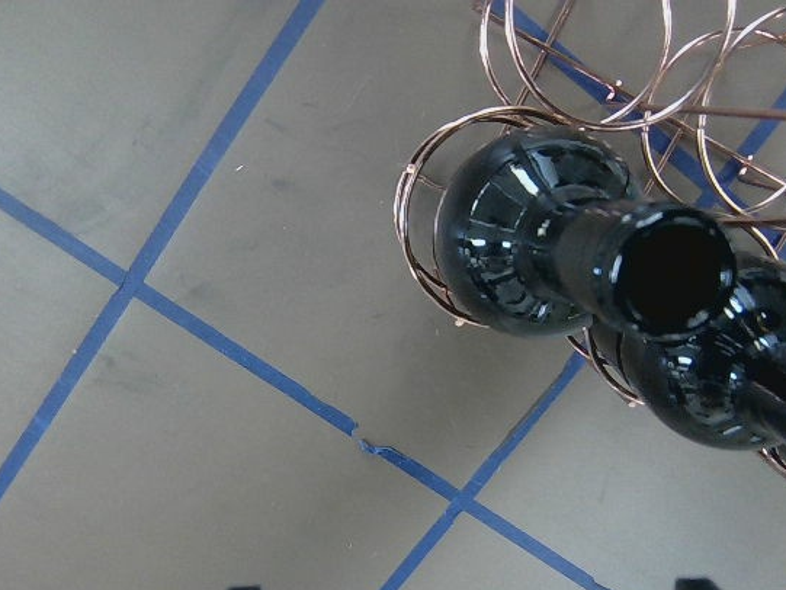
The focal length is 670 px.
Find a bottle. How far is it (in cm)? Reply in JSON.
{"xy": [548, 243], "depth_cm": 23.2}
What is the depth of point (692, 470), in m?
0.430
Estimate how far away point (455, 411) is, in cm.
41.1
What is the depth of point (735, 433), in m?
0.238
